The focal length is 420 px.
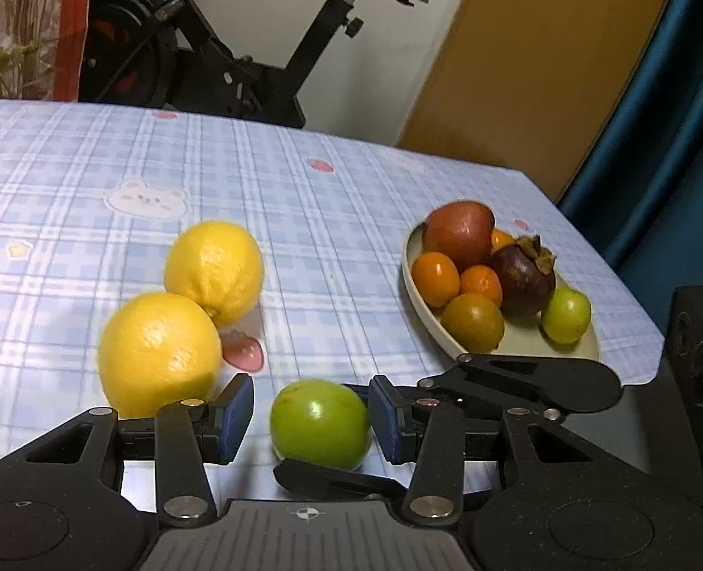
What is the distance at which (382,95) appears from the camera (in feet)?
4.097

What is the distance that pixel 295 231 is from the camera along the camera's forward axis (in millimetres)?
323

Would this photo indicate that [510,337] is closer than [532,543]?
No

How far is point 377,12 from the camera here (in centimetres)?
107.3

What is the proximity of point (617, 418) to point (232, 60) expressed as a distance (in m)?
0.905

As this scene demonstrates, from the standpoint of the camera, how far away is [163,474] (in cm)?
6.5

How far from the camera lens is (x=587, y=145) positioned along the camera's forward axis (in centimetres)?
63.8

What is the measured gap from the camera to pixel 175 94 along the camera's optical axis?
103.8 centimetres

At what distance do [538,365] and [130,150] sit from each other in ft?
1.179

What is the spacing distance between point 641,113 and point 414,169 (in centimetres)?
46.9

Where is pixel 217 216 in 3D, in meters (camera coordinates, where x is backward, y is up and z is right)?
(-0.302, 0.052, -0.100)

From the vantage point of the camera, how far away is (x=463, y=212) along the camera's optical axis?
1.040 ft

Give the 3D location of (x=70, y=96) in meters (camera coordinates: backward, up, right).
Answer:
(-0.870, 0.523, -0.754)

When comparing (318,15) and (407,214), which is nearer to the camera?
(407,214)

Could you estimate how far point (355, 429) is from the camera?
16.6 cm

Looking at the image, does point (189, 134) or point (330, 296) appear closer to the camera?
point (330, 296)

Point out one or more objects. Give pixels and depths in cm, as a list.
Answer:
- plate (419, 306): 27.2 cm
- green fruit (321, 423): 16.1 cm

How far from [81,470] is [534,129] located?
2.469 ft
